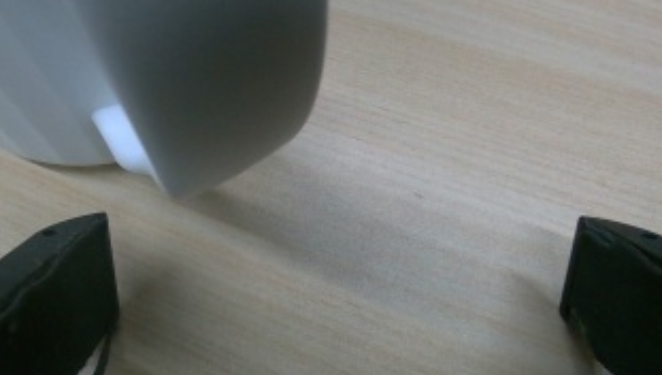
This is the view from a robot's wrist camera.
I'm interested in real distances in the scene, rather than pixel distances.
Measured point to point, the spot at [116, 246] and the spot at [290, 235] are 4 cm apart.
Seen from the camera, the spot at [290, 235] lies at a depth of 11 cm.
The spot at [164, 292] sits 10 cm from the camera.
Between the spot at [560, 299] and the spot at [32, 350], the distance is 10 cm.
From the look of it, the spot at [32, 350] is 6 cm from the camera.
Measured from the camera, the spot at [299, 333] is 10 cm away.
